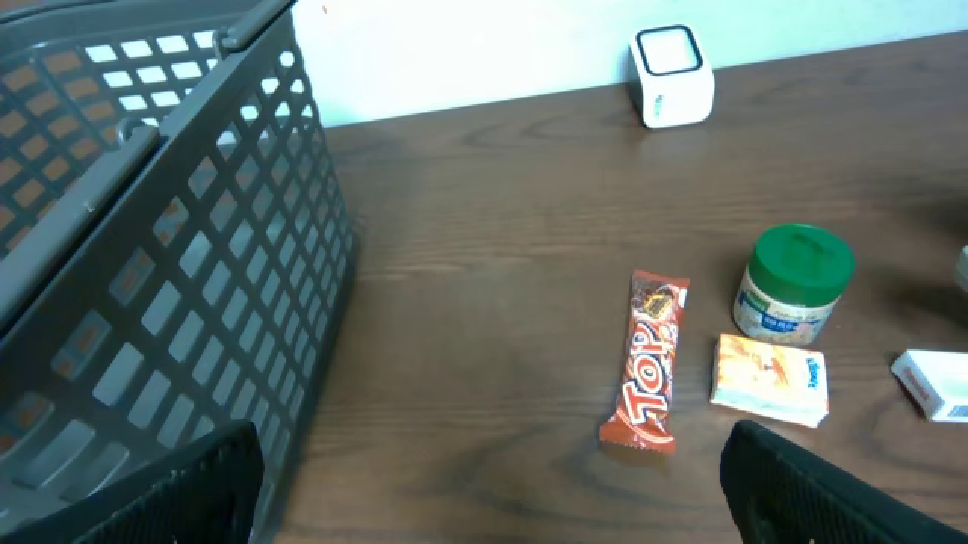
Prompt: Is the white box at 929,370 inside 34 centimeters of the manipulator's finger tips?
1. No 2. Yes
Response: 1.

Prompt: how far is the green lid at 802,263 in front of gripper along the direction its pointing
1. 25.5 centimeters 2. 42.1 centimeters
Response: 1.

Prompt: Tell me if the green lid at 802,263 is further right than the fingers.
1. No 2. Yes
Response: 2.

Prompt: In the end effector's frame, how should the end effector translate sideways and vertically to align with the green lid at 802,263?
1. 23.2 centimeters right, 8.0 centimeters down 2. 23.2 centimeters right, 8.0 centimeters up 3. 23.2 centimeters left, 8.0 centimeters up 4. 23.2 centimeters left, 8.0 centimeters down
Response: 1.

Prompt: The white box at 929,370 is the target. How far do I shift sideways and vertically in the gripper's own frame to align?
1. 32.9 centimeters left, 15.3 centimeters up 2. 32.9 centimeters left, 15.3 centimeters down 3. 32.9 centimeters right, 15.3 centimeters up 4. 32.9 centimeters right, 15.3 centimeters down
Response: 4.

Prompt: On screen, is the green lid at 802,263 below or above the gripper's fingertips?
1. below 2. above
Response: 2.

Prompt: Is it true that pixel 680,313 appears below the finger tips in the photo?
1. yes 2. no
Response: 2.

